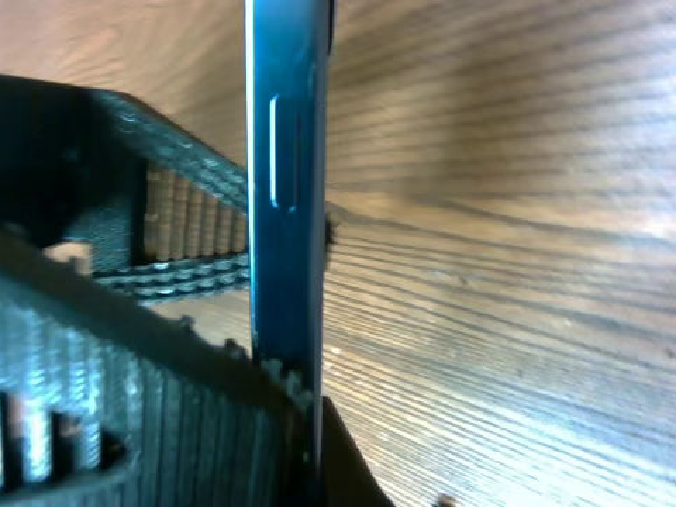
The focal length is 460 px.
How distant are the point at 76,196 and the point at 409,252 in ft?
0.46

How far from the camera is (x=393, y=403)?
0.23 metres

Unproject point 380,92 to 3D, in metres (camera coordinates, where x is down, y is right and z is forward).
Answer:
(-0.075, 0.019, 0.213)

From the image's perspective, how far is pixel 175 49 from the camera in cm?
30.4

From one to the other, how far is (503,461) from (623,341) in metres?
0.07

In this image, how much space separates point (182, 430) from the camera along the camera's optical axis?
0.150 ft

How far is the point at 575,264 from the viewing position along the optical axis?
0.569 ft

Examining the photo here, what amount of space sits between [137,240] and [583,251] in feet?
0.50

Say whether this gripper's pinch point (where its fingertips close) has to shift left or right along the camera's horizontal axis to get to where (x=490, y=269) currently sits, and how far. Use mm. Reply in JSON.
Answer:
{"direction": "right", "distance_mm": 70}

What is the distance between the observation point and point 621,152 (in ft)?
0.53

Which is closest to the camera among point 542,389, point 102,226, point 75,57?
point 102,226

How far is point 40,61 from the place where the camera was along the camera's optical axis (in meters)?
0.45

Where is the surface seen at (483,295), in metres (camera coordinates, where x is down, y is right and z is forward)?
(0.017, 0.060, 0.195)

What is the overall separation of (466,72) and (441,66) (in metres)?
0.01

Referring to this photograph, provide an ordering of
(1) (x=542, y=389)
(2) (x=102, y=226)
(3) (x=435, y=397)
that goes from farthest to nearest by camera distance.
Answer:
1. (3) (x=435, y=397)
2. (1) (x=542, y=389)
3. (2) (x=102, y=226)

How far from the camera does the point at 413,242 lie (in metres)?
0.21

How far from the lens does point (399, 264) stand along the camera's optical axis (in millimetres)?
217

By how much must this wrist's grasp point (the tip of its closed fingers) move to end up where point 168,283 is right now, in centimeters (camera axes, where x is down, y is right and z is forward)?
(-2.5, -4.3, 4.0)

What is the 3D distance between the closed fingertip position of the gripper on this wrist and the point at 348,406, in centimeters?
15.7

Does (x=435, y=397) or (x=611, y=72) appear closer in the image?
(x=611, y=72)

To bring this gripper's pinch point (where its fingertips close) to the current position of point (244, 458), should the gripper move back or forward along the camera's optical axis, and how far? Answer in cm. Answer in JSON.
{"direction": "back", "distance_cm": 4.9}

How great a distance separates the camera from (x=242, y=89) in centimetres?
26.8

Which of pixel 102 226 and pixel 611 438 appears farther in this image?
pixel 611 438

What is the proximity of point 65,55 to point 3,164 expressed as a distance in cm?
39.6

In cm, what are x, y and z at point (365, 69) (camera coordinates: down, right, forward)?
(-8.7, 1.3, 21.7)

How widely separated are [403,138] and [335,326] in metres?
0.10

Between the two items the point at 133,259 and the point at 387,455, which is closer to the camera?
the point at 133,259
